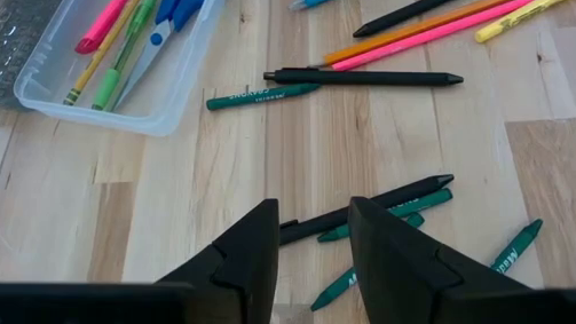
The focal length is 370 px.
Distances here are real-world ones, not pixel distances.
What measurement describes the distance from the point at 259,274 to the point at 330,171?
0.188m

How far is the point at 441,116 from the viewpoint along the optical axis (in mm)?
258

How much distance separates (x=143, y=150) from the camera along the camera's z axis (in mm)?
286

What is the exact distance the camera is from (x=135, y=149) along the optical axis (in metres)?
0.288

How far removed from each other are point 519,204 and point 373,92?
11.9 cm

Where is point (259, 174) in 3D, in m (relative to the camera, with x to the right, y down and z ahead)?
(-0.020, 0.009, 0.264)

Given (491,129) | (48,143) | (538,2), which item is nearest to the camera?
(491,129)

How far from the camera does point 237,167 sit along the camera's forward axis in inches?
10.57

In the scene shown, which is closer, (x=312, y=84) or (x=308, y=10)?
(x=312, y=84)

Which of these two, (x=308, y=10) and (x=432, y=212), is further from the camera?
(x=308, y=10)

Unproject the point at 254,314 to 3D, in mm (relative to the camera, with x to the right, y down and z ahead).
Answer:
(-6, 28, 69)

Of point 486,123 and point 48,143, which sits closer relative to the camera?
point 486,123

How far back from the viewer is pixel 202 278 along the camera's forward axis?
6.1 centimetres

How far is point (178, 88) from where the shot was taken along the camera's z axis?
0.275m

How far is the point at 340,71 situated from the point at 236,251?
0.231m

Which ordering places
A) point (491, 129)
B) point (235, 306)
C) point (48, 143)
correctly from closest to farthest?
point (235, 306), point (491, 129), point (48, 143)

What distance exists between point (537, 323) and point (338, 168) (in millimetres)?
217

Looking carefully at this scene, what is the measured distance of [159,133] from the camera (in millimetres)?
278

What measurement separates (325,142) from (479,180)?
0.336 feet

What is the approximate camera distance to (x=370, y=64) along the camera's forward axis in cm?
28.3

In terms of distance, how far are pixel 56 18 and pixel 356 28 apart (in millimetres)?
252

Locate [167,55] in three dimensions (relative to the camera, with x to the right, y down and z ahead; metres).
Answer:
(-0.103, -0.091, 0.313)

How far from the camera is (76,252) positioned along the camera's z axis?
264mm
